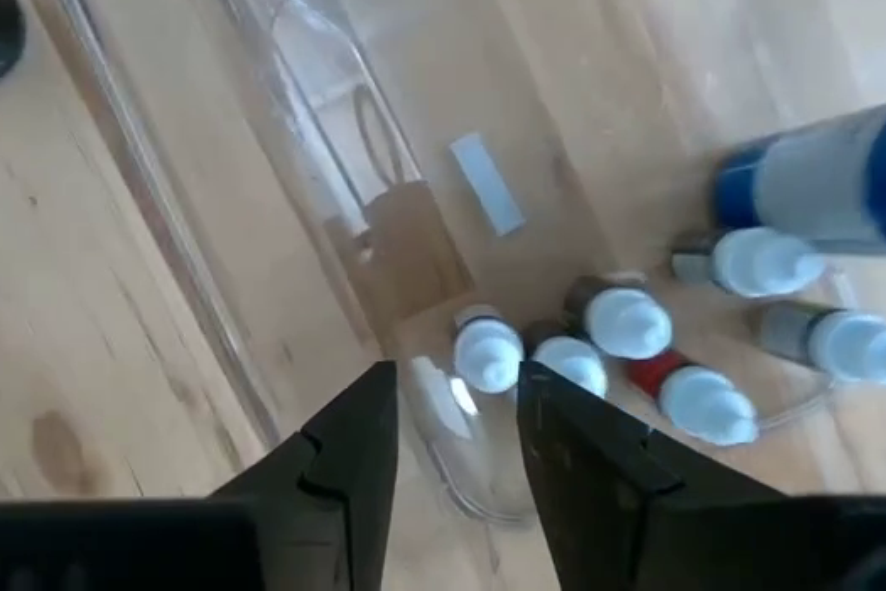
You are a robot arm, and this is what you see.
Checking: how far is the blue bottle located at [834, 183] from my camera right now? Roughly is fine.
It's roughly 12 cm from the lens.
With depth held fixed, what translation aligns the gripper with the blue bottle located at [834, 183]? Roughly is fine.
Translate 9 cm right and 3 cm up.
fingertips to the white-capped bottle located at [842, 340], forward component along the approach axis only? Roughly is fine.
Something like 4 cm.
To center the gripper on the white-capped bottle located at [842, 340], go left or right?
I'd say right.
